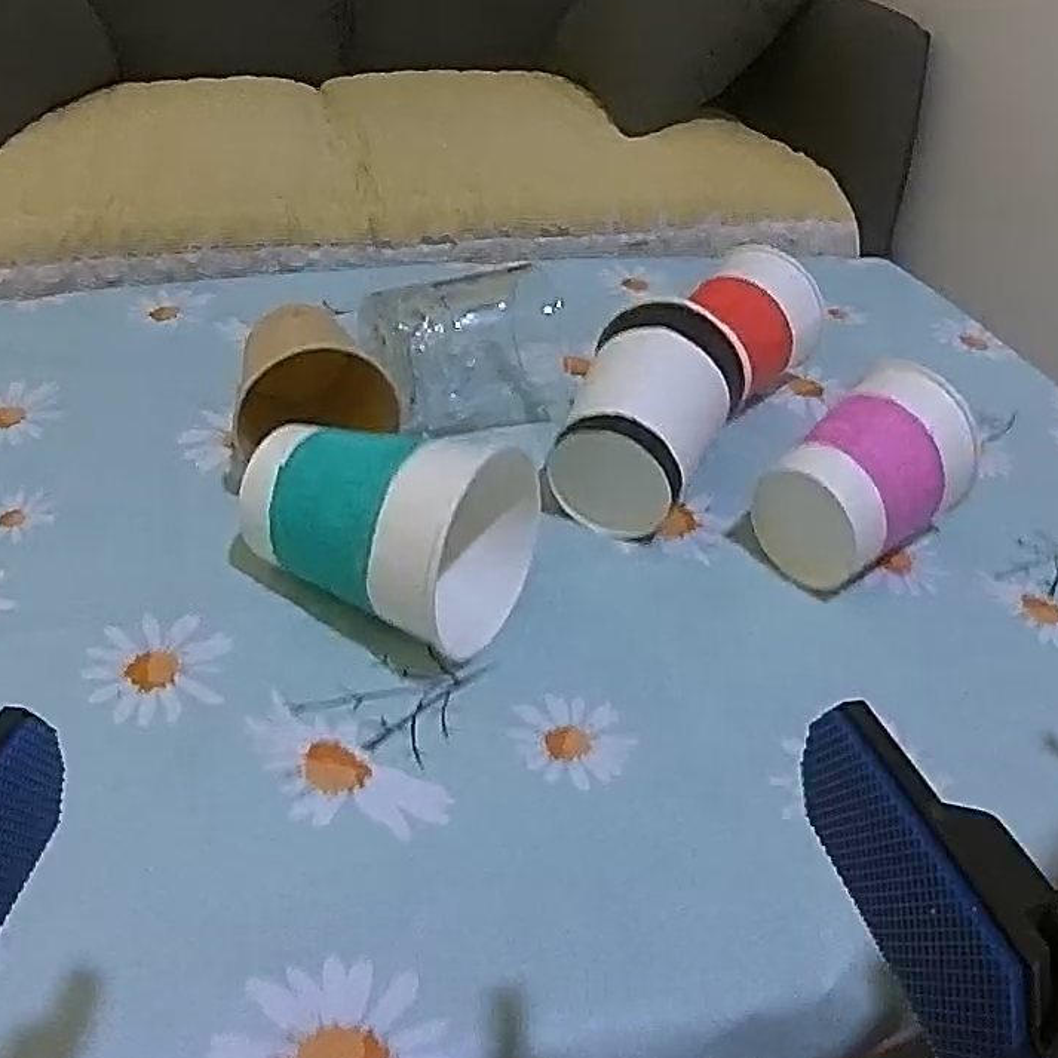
Q: The beige cup at 300,373 sits toward which compass direction, east or west, if this photo was taken with the camera level and looking north?
A: West
Q: If a curtain were drawn across the photo starting from the right edge, would the beige cup at 300,373 be hidden before the centre is?
A: No
